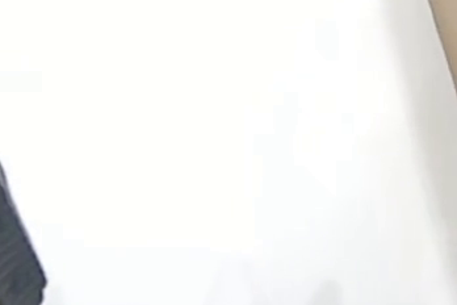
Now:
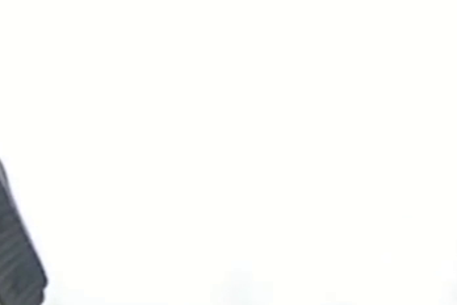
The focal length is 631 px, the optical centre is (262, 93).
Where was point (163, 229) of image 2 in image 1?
[159, 41]
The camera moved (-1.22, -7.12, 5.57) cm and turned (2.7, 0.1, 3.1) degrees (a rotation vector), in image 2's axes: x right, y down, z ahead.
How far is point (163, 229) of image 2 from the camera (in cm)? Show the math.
Same point in image 1: (159, 41)
Lens distortion: small
Without the rotation = (159, 41) rotated by (-2.7, -0.1, -3.1) degrees = (156, 76)
Disparity in y = 76 - 229 = -153 px
Pixels from centre = 76 - 93 = -17 px
Depth = (focal length × move down - pixels from centre × move ahead) / disparity = (631 × (-7.12) - (-17) × 5.57) / (-153) = (-4492.72 - (-94.69)) / (-153) = -4398.03 / (-153) = 28.7 cm
